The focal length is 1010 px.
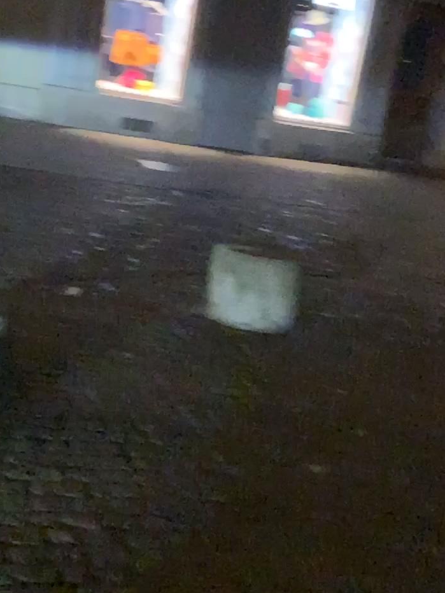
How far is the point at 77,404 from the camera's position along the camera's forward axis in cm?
379

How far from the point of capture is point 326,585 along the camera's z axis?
274cm

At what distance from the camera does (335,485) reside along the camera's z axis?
11.3 ft

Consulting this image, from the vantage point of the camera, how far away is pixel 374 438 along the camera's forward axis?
3990 millimetres

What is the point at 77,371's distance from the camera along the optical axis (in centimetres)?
415

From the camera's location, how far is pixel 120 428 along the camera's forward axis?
11.9ft

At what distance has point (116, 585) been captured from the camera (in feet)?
8.39

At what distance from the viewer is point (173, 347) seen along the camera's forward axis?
4687 millimetres
